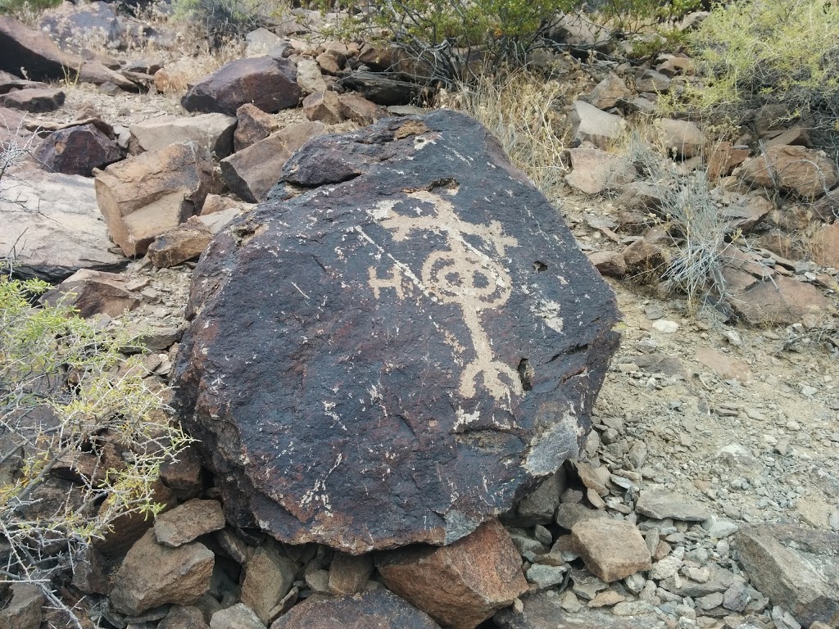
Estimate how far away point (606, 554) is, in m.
2.383
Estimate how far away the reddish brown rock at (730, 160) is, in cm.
484.4
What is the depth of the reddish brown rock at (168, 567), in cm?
225.2
